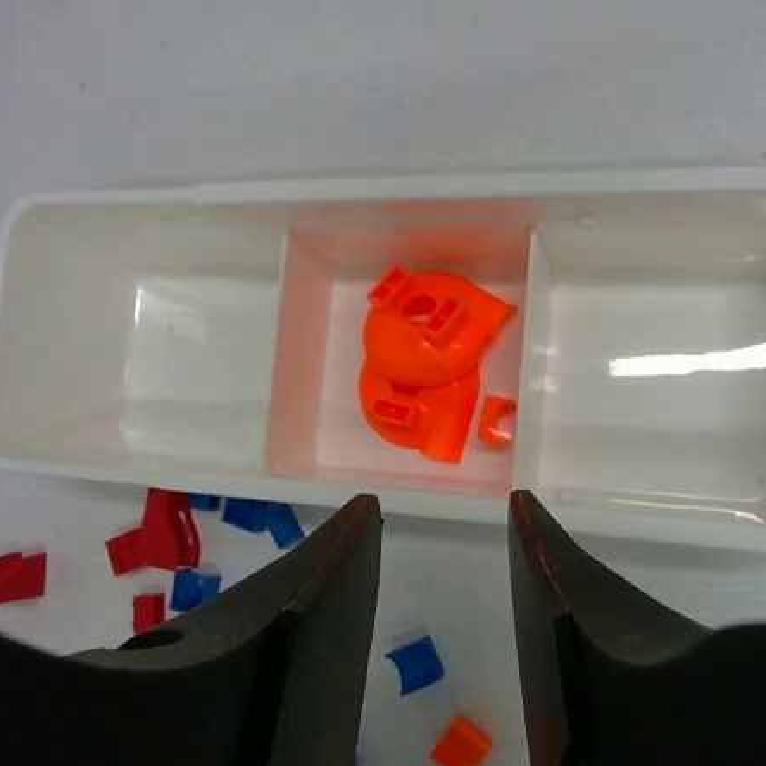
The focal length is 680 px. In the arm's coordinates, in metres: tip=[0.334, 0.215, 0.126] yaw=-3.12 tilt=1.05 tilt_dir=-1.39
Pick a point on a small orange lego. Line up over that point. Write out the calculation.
Small orange lego: at (466, 746)
Where the gripper would land: (487, 510)
Offset right in the image ≈ -0.025 m
Offset up in the image ≈ -0.081 m
Image right, in the arm's axes = (cos(yaw), sin(yaw)) = (cos(-3.12), sin(-3.12)) = (-1.000, -0.022)
Image up, in the arm's axes = (-sin(yaw), cos(yaw)) = (0.022, -1.000)
Move = offset right × image right + offset up × image up = -0.025 × (-1.000, -0.022) + (-0.081) × (0.022, -1.000) = (0.023, 0.082) m
Goal = tip + move = (0.334, 0.215) + (0.023, 0.082) = (0.357, 0.297) m
Distance to move = √(0.023² + 0.082²) = 0.085 m
Lined up before the move (within 0.02 m)? 0.085 ≥ 0.02, so no
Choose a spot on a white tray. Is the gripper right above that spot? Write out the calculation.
White tray: at (684, 357)
Where the gripper would land: (487, 510)
Offset right in the image ≈ 0.055 m
Offset up in the image ≈ 0.051 m
Image right, in the arm's axes = (cos(yaw), sin(yaw)) = (cos(-3.12), sin(-3.12)) = (-1.000, -0.022)
Image up, in the arm's axes = (-sin(yaw), cos(yaw)) = (0.022, -1.000)
Move = offset right × image right + offset up × image up = 0.055 × (-1.000, -0.022) + 0.051 × (0.022, -1.000) = (-0.054, -0.052) m
Goal = tip + move = (0.334, 0.215) + (-0.054, -0.052) = (0.280, 0.163) m
Distance to move = √((-0.054)² + (-0.052)²) = 0.075 m
Lined up (within 0.02 m)? 0.075 ≥ 0.02, so no
